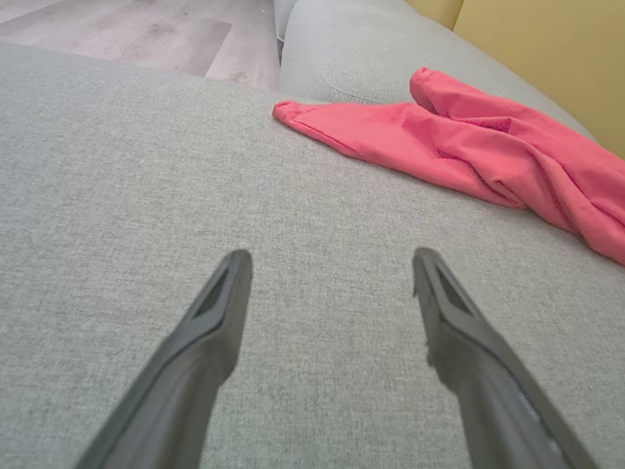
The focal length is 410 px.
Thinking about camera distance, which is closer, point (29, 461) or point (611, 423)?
point (29, 461)

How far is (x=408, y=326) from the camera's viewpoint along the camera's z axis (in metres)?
0.187

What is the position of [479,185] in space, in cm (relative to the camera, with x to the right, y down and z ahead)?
(11.8, -3.4, 28.3)

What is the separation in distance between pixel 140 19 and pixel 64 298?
2058 mm

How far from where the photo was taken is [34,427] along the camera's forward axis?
129 millimetres

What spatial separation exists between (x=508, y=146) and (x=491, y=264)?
10.4 centimetres

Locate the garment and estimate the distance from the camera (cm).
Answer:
(508, 158), 28.4 cm

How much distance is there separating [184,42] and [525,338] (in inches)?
73.25

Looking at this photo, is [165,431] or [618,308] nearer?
[165,431]

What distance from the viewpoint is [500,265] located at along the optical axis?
23.4 centimetres

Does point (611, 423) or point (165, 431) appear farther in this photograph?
point (611, 423)

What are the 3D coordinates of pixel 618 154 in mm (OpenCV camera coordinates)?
(580, -151, 733)

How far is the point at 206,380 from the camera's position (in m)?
0.079

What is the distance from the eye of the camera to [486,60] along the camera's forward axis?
0.943m

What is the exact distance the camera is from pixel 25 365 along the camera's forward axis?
0.462ft

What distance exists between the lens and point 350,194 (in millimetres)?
258

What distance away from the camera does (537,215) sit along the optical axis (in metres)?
0.289

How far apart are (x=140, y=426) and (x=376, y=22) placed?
104.7 centimetres
